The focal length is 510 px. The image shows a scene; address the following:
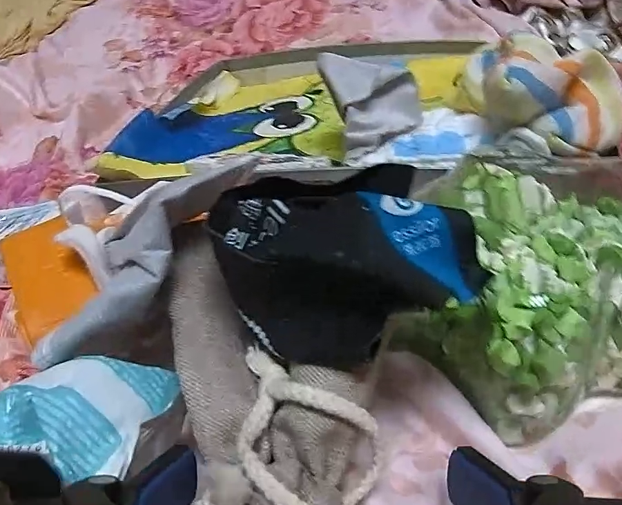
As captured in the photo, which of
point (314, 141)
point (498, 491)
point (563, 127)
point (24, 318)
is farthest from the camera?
point (314, 141)

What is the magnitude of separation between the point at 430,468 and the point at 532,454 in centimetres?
3.9

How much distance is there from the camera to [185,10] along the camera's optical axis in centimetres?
70.5

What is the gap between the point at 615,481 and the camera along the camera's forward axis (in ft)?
0.439

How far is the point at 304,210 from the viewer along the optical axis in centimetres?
16.0

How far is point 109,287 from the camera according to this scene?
6.78 inches

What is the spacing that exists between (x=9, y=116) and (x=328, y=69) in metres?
0.426

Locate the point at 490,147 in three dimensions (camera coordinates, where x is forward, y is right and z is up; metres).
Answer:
(0.267, 0.097, 0.060)

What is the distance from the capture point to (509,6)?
0.574m

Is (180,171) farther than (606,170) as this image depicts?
Yes

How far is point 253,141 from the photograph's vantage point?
1.403ft

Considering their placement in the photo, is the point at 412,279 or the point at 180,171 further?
the point at 180,171

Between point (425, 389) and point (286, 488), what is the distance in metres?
0.087

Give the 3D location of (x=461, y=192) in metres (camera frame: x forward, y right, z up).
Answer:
(0.233, 0.070, 0.029)

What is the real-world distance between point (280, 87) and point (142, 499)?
0.474 m

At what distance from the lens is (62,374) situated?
15.4 centimetres

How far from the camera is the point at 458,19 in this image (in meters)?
0.578

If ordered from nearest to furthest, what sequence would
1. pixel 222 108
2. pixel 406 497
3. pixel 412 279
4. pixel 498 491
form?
pixel 498 491
pixel 412 279
pixel 406 497
pixel 222 108

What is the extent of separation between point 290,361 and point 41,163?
394mm

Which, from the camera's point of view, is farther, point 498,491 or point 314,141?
point 314,141

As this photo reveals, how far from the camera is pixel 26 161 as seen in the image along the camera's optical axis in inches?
18.01

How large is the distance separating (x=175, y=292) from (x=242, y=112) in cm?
34.3

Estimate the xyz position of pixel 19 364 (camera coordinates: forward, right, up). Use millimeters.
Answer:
(217, -143, -50)
